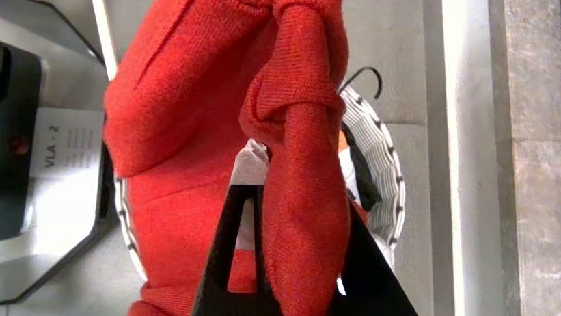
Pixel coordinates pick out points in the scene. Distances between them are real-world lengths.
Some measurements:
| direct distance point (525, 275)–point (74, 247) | 660 mm |
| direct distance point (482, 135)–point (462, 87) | 114 mm |
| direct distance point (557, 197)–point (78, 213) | 713 mm |
